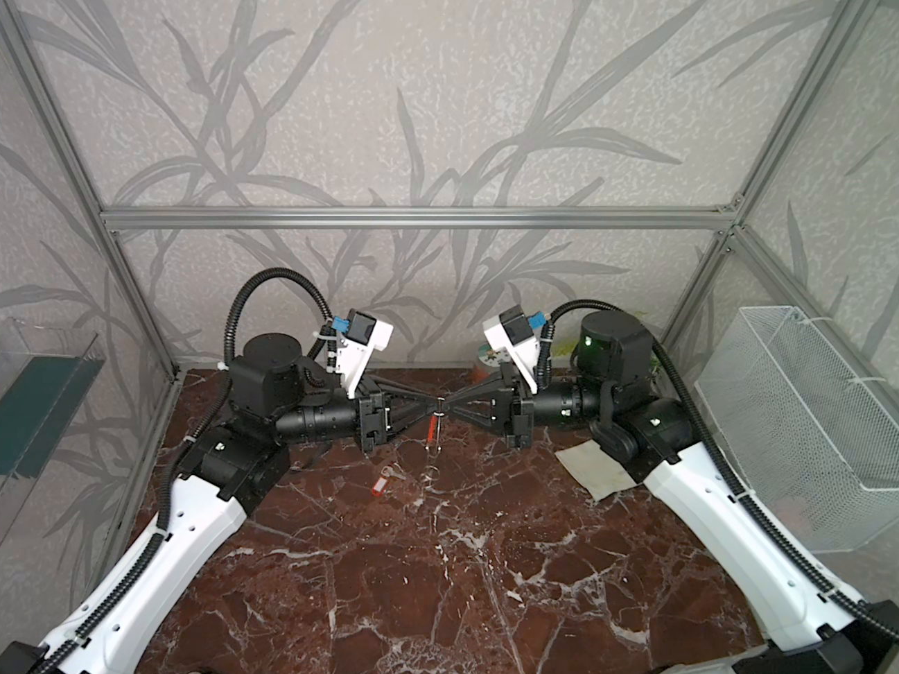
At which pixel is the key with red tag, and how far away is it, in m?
(387, 473), 1.050 m
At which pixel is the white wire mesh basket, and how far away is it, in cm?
(839, 485), 63.0 cm
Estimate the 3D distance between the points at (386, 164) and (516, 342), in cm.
54.2
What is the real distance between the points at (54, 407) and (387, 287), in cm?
68.1
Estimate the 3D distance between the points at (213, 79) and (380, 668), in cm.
97.5
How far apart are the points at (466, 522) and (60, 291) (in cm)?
84.2
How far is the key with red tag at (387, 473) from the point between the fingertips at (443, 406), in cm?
46.3
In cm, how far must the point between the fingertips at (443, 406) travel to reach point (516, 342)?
11.7
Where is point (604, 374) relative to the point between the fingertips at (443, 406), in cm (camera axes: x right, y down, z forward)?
16.3, -3.3, -7.5
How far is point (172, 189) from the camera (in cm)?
94.6
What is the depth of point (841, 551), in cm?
72.6
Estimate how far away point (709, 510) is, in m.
0.464
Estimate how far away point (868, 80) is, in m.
0.731
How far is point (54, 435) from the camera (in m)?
0.695
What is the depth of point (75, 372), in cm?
72.2
